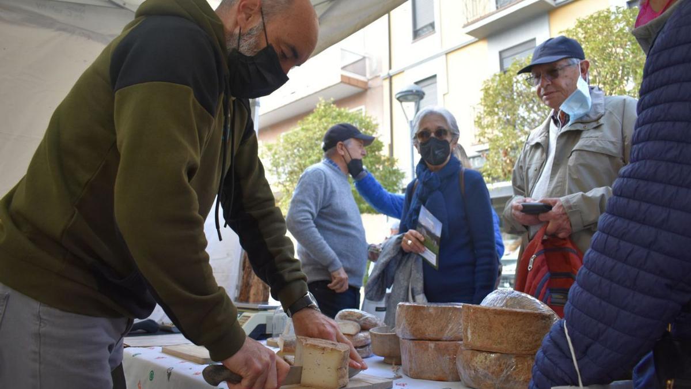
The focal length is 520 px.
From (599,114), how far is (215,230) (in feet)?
8.47

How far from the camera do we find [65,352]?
1.14 meters

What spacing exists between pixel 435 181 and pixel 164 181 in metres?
1.88

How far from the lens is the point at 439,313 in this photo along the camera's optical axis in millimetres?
1431

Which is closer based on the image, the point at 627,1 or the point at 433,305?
the point at 433,305

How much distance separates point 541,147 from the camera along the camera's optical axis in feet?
8.52

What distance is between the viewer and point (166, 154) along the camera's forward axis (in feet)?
3.34

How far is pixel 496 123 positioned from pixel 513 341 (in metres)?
10.2

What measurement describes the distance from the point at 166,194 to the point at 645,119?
90 cm

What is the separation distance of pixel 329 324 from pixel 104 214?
28.3 inches

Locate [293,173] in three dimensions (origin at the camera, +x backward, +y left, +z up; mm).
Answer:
(-14352, 1439, 572)

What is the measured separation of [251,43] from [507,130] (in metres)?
9.80

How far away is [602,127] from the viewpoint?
228cm

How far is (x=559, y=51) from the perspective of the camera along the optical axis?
246cm

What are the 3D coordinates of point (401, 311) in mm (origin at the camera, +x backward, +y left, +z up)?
(-1489, -161, -335)

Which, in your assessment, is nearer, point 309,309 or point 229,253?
point 309,309

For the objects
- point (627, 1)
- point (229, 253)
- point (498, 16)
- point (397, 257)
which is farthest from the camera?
point (498, 16)

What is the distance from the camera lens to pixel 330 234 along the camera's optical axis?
11.2 feet

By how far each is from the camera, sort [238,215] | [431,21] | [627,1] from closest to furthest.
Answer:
[238,215], [627,1], [431,21]

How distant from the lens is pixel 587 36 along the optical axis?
9.68m

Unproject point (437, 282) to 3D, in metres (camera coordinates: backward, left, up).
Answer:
(-2.54, -0.45, -0.43)

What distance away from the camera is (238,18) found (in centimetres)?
140

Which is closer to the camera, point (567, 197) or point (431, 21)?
point (567, 197)
